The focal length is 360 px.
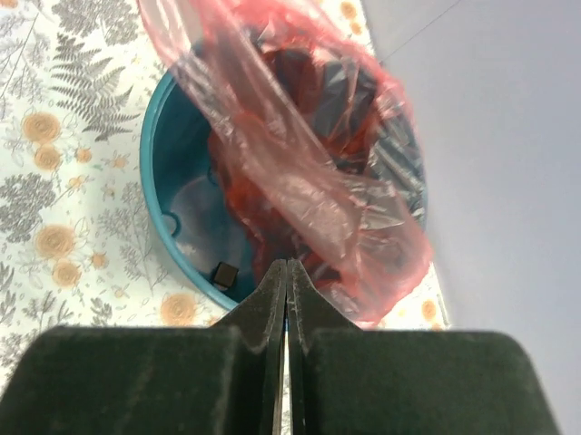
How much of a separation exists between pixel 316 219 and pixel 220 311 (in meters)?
0.293

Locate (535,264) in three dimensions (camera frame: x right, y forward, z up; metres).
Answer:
(0.373, 0.539, -0.065)

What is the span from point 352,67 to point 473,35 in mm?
380

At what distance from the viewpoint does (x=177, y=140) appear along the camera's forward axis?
0.362 metres

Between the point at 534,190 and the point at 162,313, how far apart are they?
0.557 metres

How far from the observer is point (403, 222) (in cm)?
29.4

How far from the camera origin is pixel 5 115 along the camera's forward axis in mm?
432

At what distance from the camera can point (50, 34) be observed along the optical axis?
469 mm

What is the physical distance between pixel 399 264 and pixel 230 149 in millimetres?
159

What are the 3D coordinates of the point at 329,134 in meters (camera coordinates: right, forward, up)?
(0.035, 0.328, 0.080)

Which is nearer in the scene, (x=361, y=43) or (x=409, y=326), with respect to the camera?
(x=409, y=326)

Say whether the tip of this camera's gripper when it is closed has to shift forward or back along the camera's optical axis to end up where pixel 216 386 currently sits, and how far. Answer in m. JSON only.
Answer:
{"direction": "back", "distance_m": 0.117}

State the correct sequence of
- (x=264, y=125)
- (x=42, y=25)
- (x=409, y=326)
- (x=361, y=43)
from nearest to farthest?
(x=264, y=125)
(x=42, y=25)
(x=409, y=326)
(x=361, y=43)

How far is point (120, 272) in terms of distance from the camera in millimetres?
455

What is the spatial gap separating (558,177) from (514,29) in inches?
8.70

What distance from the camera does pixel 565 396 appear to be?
1.746 ft

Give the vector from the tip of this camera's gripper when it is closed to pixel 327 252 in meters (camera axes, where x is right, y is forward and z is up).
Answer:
(0.028, 0.115, -0.004)

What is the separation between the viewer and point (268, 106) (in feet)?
0.853

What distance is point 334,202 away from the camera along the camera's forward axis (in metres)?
0.275

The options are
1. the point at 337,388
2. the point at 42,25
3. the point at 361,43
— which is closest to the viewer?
the point at 337,388

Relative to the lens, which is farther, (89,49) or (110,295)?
(89,49)

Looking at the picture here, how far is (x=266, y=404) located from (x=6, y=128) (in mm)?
524

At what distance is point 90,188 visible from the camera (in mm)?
457

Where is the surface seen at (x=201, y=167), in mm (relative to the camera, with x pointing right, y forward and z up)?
(-129, 514, 78)

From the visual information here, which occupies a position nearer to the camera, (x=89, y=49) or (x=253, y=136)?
(x=253, y=136)

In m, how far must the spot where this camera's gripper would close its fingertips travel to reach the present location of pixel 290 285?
0.037

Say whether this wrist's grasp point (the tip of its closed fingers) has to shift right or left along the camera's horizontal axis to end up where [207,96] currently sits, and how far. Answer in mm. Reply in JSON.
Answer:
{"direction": "left", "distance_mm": 59}
